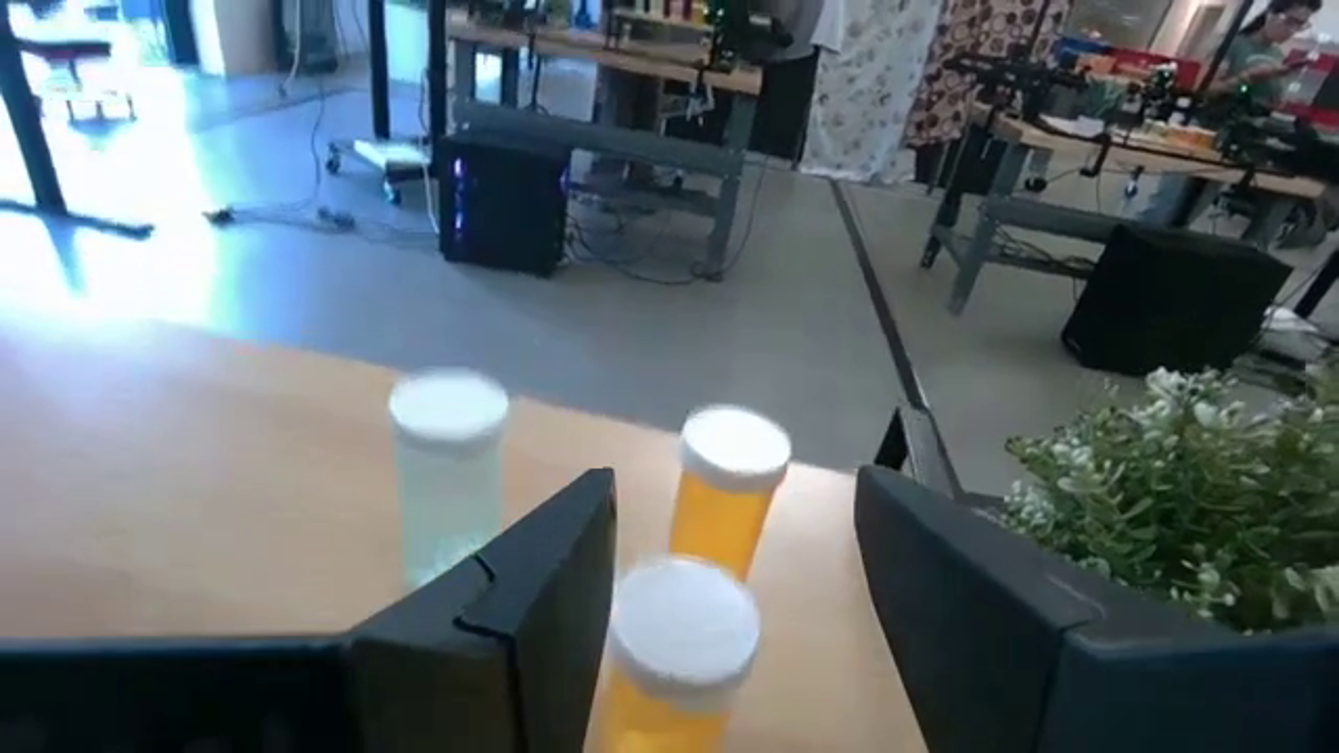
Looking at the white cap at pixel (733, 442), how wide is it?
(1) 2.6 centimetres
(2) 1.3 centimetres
1
